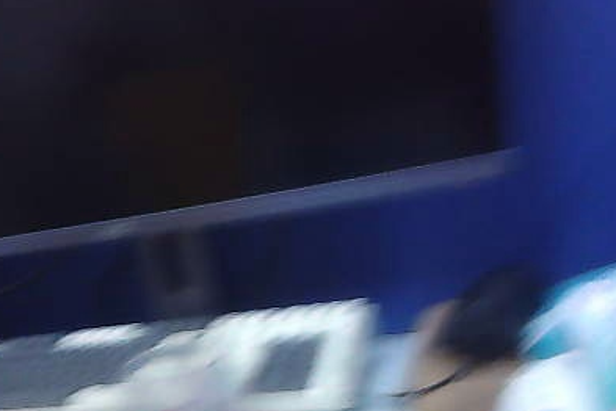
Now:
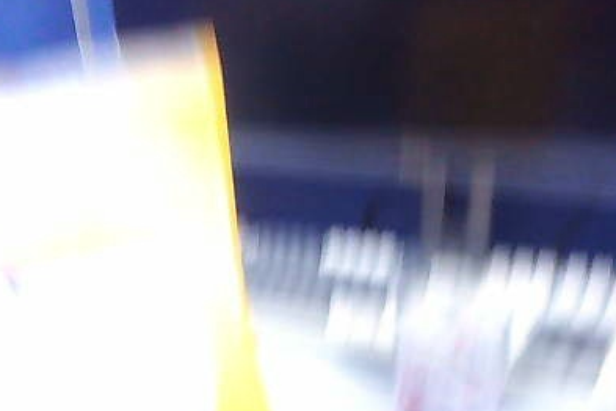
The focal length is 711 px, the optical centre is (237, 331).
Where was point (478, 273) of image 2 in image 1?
[206, 325]
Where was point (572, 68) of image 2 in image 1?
[216, 128]
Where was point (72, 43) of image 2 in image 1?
out of view
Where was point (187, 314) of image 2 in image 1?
out of view
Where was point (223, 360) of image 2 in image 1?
out of view
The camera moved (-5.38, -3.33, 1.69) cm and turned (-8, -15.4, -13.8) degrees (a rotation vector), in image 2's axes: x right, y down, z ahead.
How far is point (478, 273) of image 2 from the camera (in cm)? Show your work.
Match in image 1: (206, 325)
Lens distortion: small
With the camera's turn undone = (206, 325) rotated by (8, 15.4, 13.8) degrees = (414, 240)
Shift in x = 414 − 478 = -64 px
Pixels from centre = 414 − 237 = 177 px
Depth = (focal length × move right − pixels from centre × move ahead) / shift = (711 × (-5.38) − 177 × 1.69) / (-64) = (-3825.18 − 299.13) / (-64) = -4124.31 / (-64) = 64.4 cm
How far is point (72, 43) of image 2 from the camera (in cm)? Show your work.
Match in image 1: out of view, so can't triangulate
Estimated depth ≈ 92.9 cm
